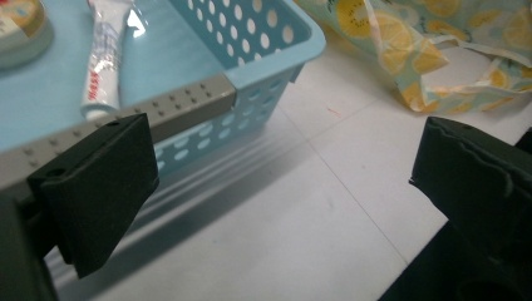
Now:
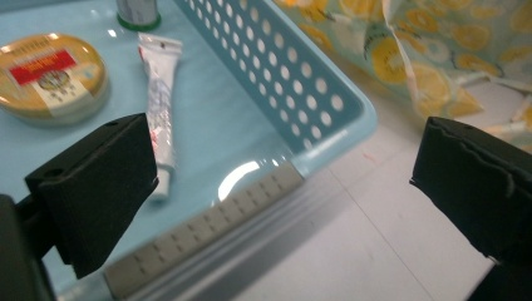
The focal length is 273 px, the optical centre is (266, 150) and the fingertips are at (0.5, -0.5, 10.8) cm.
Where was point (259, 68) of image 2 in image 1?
[204, 2]
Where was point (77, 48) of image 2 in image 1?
out of view
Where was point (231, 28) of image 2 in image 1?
out of view
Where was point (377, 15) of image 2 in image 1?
out of view
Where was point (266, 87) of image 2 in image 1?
[212, 21]
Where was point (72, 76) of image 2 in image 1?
[2, 12]
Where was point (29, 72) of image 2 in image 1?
out of view
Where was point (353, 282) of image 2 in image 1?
[310, 229]
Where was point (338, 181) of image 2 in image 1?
[299, 133]
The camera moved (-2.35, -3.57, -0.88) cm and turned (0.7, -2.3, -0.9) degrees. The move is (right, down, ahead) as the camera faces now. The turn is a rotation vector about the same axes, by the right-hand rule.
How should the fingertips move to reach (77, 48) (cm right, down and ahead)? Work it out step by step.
Same point in image 1: out of view, so can't triangulate
Depth by eye ≈ 20.0 cm
Right of the camera ≈ -14.0 cm
Down from the camera ≈ -7.6 cm
Offset = (right, down, depth) - fingertips = (-14.0, -7.6, 20.0) - (0.5, -0.5, 10.8) = (-14.5, -7.1, 9.2) cm
Between the fingers? no
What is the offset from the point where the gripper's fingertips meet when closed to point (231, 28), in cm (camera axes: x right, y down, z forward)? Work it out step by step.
Same point in image 1: out of view, so can't triangulate
Depth by eye ≈ 22.2 cm
Right of the camera = (x - centre x) * depth / focal length = (231 - 266) * 22.2 / 273 = -2.8 cm
Down from the camera = (y - centre y) * depth / focal length = (28 - 150) * 22.2 / 273 = -9.9 cm
Offset = (right, down, depth) - fingertips = (-2.8, -9.9, 22.2) - (0.5, -0.5, 10.8) = (-3.3, -9.4, 11.4) cm
Between the fingers? no
